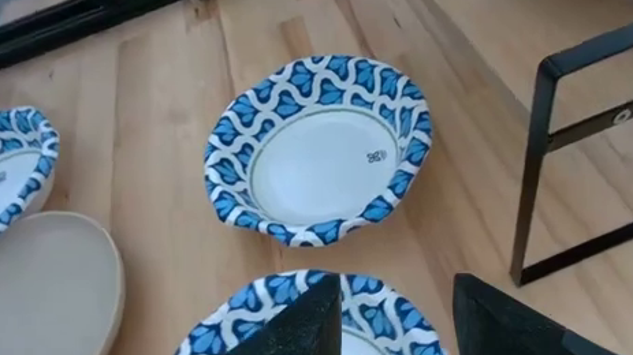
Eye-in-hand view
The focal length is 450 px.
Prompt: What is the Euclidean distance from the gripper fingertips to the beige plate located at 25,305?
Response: 390 millimetres.

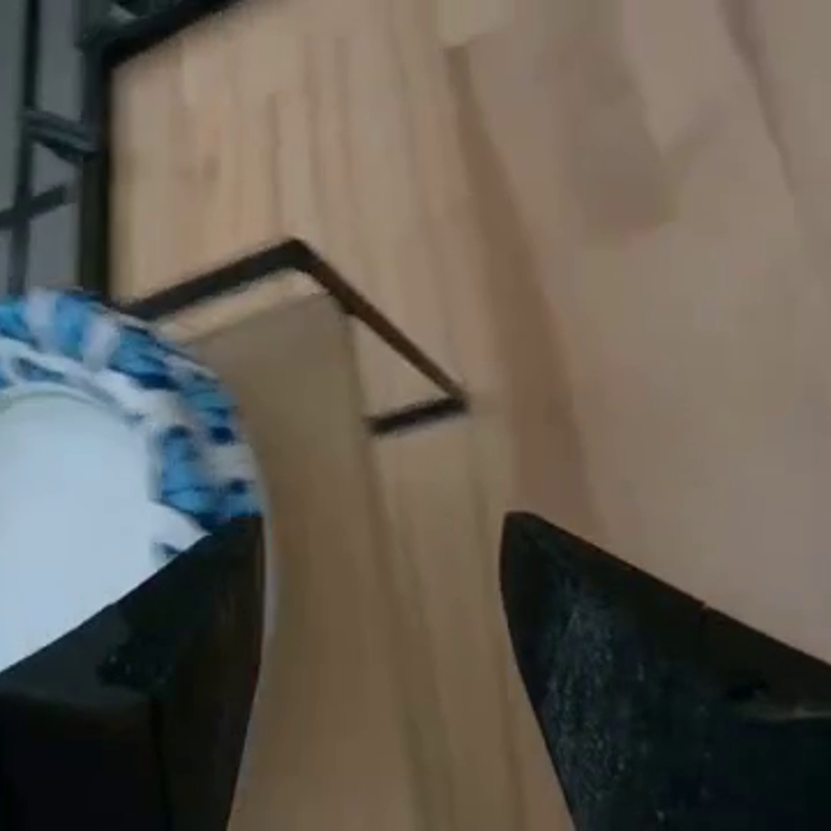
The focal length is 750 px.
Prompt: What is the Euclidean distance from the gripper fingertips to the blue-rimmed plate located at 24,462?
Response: 185 millimetres.

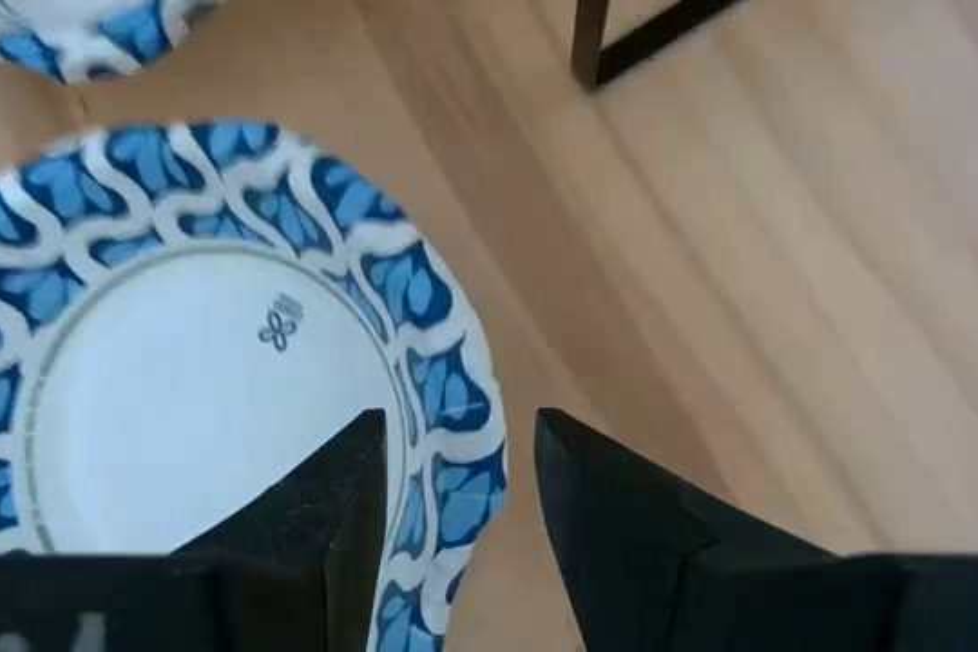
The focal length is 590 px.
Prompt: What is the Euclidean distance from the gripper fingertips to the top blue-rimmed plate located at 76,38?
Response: 158 millimetres.

